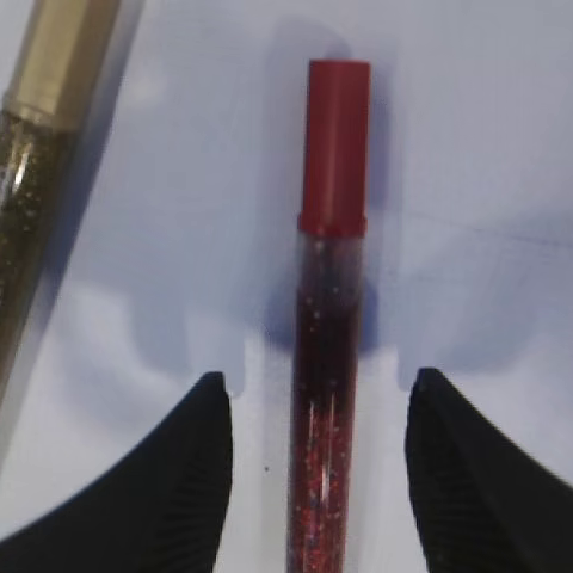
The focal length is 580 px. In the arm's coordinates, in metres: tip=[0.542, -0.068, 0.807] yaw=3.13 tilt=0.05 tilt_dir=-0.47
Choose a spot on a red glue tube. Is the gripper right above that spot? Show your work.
Red glue tube: pixel (326, 394)
Going straight down, the gripper lands at: (317, 383)
Error right in the image: about 0.002 m
Error up in the image: about -0.002 m
Image right, in the arm's axes = (cos(yaw), sin(yaw)) = (cos(3.13), sin(3.13)) = (-1.000, 0.012)
Image up, in the arm's axes = (-sin(yaw), cos(yaw)) = (-0.012, -1.000)
Move = error right * image right + error up * image up = 0.002 * (-1.000, 0.012) + (-0.002) * (-0.012, -1.000) = (-0.002, 0.002) m
New position = tip + move = (0.542, -0.068) + (-0.002, 0.002) = (0.540, -0.066) m
Distance to move = sqrt((-0.002)^2 + 0.002^2) = 0.003 m
Lined up (within 0.02 m)? 0.003 < 0.02, so yes
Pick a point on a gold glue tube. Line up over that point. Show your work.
Gold glue tube: pixel (4, 287)
Going straight down, the gripper lands at: (317, 383)
Error right in the image: about -0.062 m
Error up in the image: about 0.020 m
Image right, in the arm's axes = (cos(yaw), sin(yaw)) = (cos(3.13), sin(3.13)) = (-1.000, 0.012)
Image up, in the arm's axes = (-sin(yaw), cos(yaw)) = (-0.012, -1.000)
Move = error right * image right + error up * image up = -0.062 * (-1.000, 0.012) + 0.020 * (-0.012, -1.000) = (0.062, -0.021) m
New position = tip + move = (0.542, -0.068) + (0.062, -0.021) = (0.604, -0.089) m
Distance to move = sqrt(0.062^2 + (-0.021)^2) = 0.065 m
Lined up before the move (within 0.02 m)? 0.065 >= 0.02, so no
